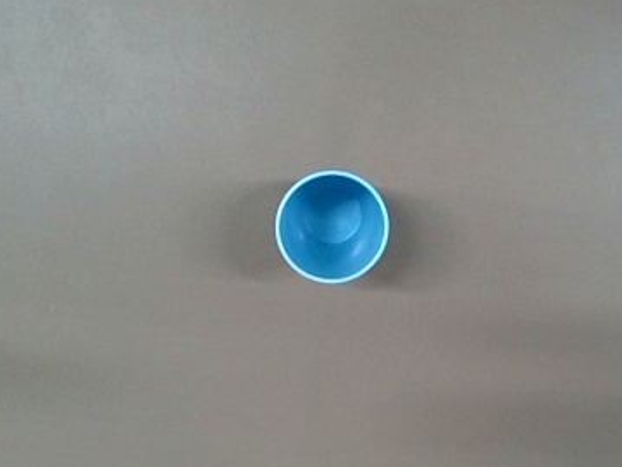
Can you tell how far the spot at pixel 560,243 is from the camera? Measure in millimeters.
558 mm
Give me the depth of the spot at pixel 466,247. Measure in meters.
0.564 m
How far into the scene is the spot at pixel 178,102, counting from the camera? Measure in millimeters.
568 mm
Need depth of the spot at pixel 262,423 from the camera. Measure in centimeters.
59.4 cm
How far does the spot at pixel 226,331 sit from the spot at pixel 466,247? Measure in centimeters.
22.0 cm
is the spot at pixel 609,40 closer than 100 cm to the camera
yes
